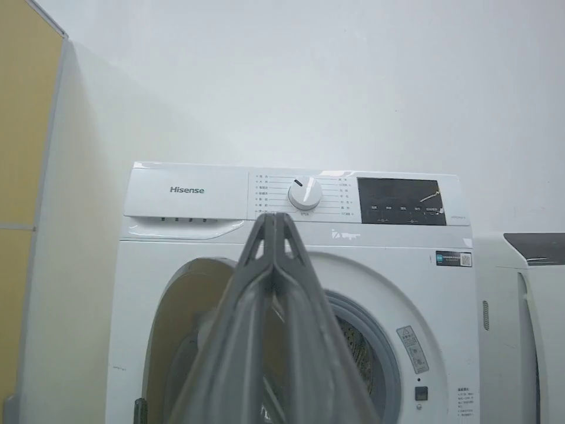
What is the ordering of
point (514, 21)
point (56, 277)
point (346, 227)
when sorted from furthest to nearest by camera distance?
point (514, 21) → point (56, 277) → point (346, 227)

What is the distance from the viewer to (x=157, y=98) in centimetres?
97.9

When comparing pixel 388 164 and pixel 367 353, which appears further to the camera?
pixel 388 164

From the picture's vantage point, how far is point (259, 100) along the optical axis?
3.255ft

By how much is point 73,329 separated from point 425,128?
1.371 metres

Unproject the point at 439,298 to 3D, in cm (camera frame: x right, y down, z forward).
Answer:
(26.1, 14.5, 48.0)

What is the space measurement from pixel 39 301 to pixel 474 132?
1604mm

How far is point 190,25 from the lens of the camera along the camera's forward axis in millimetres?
1004

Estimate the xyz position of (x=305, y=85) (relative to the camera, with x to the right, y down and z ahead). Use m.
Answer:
(0.080, -0.446, 1.002)

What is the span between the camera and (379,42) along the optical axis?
40.43 inches

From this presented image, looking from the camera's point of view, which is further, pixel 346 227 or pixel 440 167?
pixel 440 167

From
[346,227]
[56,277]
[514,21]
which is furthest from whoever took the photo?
[514,21]

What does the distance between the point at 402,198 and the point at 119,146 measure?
918mm

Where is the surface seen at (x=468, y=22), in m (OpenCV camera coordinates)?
(0.713, -0.730, 1.053)

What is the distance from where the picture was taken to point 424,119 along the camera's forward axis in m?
1.013

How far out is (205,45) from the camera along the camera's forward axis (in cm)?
99.9

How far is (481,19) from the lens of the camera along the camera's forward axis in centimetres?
105.7

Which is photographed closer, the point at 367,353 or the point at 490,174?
the point at 367,353

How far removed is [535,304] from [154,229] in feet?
2.777

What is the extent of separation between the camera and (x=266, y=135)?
0.984 m

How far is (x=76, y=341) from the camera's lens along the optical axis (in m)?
0.911

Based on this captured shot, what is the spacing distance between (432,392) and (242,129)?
86.6cm

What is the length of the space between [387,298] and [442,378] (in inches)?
6.27
